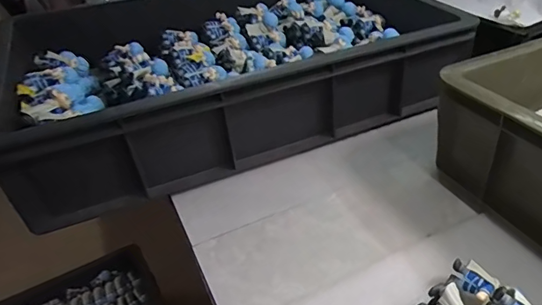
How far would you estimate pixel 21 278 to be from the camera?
167.6 cm

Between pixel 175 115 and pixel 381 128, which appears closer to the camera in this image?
pixel 175 115

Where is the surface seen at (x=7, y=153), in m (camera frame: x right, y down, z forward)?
(-0.237, 0.002, 0.417)

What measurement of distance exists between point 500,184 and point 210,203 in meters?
0.31

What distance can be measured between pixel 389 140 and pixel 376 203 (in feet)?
0.40

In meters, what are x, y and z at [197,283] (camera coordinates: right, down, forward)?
(-0.223, 0.406, 1.339)

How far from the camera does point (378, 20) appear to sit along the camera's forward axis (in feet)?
2.39

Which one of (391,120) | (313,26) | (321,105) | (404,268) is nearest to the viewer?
(404,268)

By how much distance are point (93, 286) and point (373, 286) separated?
0.97 metres

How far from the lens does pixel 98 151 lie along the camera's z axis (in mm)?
456

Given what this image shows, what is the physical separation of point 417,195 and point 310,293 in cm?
17.2

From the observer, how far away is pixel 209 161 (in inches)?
20.58

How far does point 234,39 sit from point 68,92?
0.896ft

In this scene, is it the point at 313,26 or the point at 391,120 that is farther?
the point at 313,26

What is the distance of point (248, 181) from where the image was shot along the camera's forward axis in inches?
20.39

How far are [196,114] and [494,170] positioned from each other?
31.2 cm

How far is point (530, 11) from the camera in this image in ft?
2.67

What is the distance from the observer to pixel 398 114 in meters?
0.58

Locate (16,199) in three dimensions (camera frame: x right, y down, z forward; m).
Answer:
(-0.244, 0.047, 0.442)

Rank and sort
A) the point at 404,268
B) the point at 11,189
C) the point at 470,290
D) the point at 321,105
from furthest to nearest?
the point at 321,105 → the point at 11,189 → the point at 404,268 → the point at 470,290

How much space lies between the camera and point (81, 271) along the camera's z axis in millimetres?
1140

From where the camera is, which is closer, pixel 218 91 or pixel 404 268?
pixel 404 268

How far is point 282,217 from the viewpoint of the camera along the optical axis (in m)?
0.47
